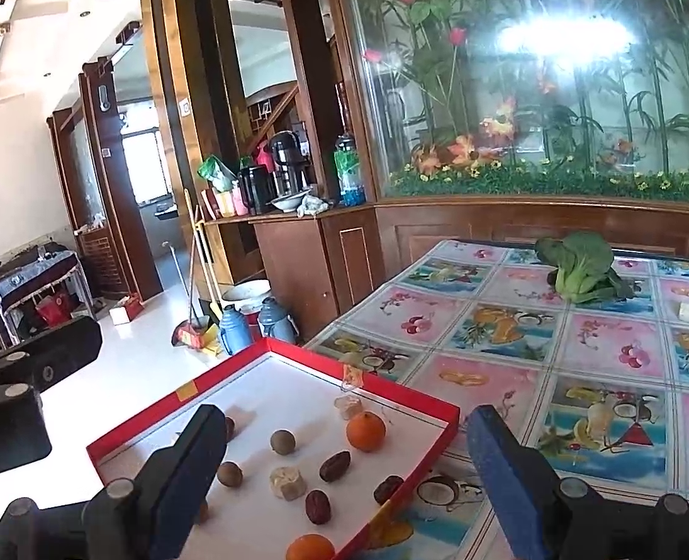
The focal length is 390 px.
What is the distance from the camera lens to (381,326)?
0.521 metres

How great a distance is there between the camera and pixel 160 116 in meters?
2.087

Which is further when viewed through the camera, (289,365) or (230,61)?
(230,61)

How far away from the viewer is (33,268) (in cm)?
275.3

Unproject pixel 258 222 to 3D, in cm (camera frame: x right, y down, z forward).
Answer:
(-40.8, -27.8, 181.3)

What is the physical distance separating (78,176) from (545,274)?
4.954 m

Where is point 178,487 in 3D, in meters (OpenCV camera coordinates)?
(-0.038, 0.047, 0.073)

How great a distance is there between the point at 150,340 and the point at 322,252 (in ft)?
5.402

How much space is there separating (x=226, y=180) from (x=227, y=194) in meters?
0.075

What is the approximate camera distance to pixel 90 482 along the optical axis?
1.213 m

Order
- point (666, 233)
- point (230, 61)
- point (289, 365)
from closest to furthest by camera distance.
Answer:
point (289, 365), point (666, 233), point (230, 61)

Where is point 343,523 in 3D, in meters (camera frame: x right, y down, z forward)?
(-0.001, 0.174, 0.238)

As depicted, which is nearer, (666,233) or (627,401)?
(627,401)

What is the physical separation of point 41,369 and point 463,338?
17.49 inches

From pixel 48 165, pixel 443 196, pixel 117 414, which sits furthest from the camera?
pixel 48 165

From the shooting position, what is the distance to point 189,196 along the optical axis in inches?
83.11

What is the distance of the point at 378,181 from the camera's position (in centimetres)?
161.8

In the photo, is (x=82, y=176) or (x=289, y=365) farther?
(x=82, y=176)

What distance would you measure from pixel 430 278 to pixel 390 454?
39.3 cm

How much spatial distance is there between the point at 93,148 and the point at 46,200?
1445 mm

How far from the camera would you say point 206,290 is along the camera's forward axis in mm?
2331

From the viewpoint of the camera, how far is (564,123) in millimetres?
1147

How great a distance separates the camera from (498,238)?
4.502 ft
